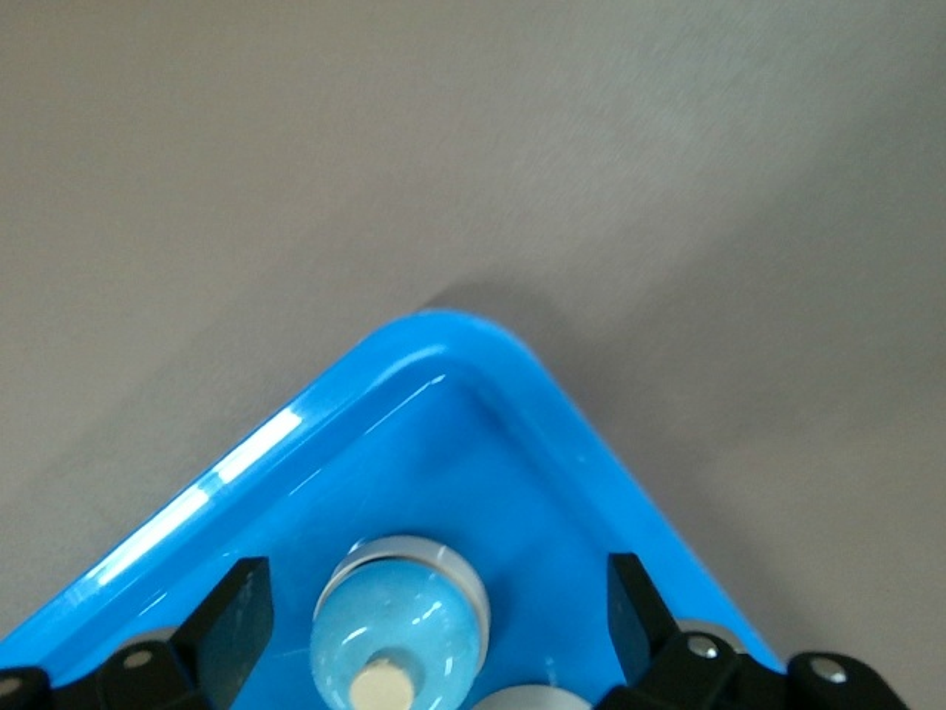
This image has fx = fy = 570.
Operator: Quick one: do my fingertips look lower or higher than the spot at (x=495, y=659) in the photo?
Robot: higher
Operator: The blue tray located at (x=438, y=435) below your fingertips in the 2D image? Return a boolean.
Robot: false
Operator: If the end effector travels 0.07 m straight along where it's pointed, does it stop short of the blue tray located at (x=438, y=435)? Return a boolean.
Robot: false
